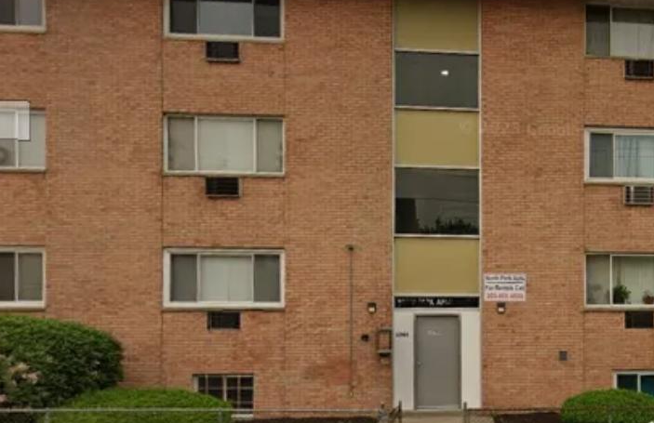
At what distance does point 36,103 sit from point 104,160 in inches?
70.2

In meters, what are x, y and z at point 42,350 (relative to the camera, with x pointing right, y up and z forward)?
(-4.64, -2.34, 10.53)

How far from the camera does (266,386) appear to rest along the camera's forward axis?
1226 centimetres

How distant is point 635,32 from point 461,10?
3953mm

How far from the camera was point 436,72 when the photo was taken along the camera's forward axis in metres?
12.4

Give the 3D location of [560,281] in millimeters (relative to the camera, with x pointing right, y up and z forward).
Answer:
(5002, -1494, 11749)

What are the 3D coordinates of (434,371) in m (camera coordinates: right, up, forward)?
(2.31, -3.40, 12.03)

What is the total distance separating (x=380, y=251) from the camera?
40.0 feet

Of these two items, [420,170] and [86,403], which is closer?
[86,403]

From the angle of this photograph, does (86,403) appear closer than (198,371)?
Yes

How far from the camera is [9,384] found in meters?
9.95

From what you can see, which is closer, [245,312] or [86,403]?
[86,403]

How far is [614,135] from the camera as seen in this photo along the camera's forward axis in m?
12.0

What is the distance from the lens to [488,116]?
40.0 feet

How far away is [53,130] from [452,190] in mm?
8282

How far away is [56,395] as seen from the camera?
10.5m

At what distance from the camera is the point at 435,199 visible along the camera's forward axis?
40.3ft

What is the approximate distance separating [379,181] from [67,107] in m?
6.54

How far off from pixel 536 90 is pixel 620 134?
6.98 ft

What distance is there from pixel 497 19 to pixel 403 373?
788cm

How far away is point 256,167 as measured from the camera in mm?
12619
